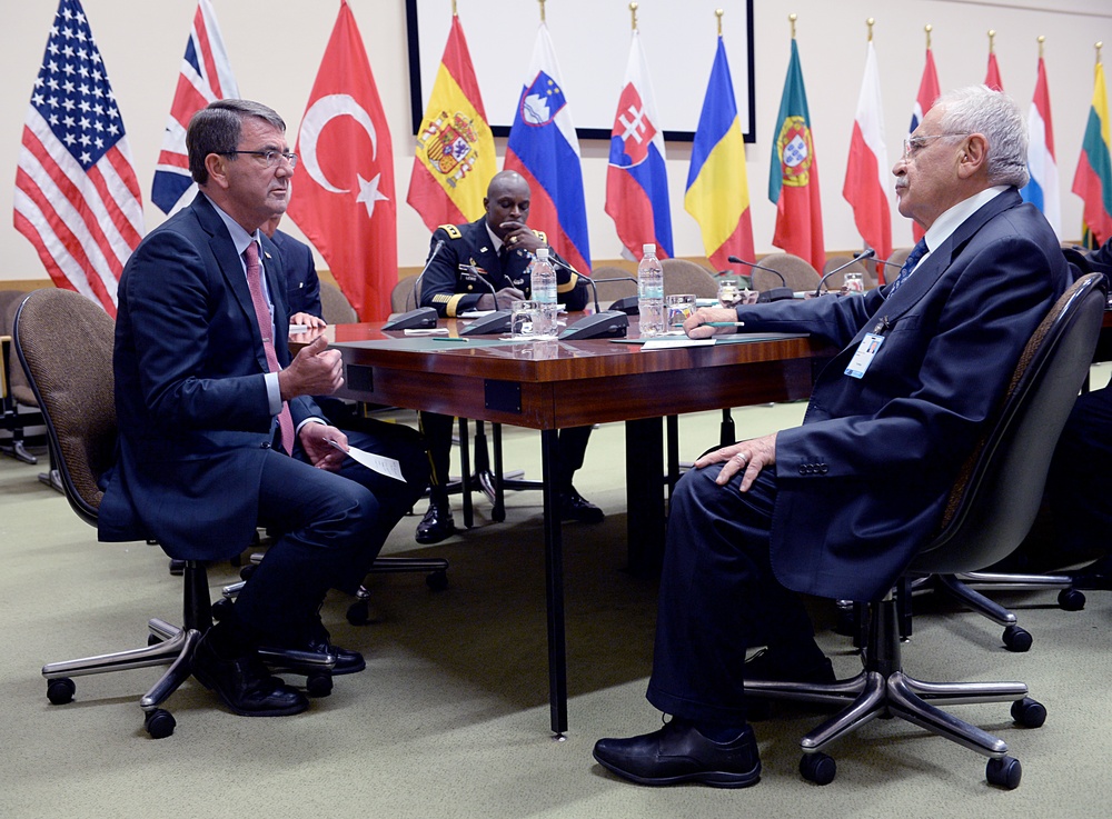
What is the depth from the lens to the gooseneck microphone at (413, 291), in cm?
286.1
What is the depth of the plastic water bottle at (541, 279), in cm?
252.9
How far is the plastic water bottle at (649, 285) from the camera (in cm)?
239.5
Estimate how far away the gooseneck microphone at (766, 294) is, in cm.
300.8
